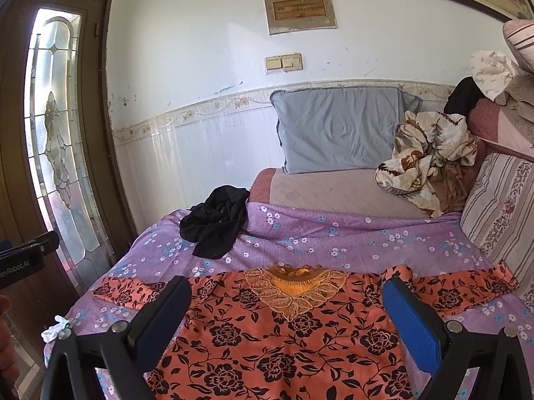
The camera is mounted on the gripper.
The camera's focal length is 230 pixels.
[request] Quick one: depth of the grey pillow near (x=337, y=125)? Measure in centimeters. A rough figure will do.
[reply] 89
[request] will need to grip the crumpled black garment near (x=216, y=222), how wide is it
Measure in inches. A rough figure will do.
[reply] 11
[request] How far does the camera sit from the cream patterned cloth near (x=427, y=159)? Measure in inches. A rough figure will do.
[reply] 30
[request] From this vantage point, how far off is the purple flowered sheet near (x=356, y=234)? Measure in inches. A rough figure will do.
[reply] 31
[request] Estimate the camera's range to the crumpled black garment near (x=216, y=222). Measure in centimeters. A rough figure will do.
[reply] 89
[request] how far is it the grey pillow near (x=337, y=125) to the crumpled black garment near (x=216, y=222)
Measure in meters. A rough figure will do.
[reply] 0.63
